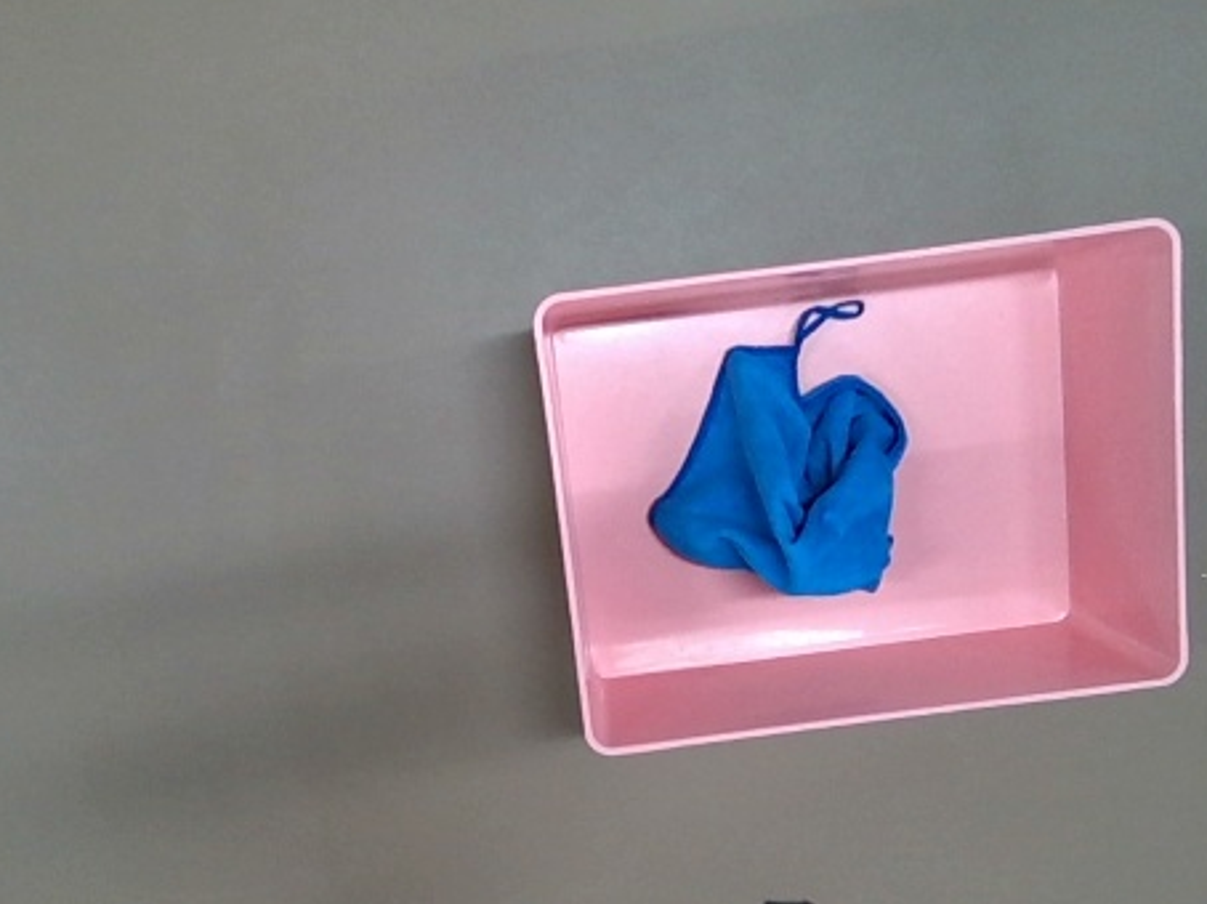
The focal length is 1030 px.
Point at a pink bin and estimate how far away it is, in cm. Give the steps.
Location: (1027, 357)
Opposite edges: (562, 527), (1179, 449)
Size in pixels = √((1179 − 562)² + (527 − 449)²) = 622 px
Real size ≈ 33.4 cm
Distance from the camera = focal length × real size ÷ size in pixels = 1030 × 33.4 ÷ 622 = 55.3 cm
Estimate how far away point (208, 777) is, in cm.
65.7
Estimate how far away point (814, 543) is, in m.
0.56
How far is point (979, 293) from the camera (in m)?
0.60
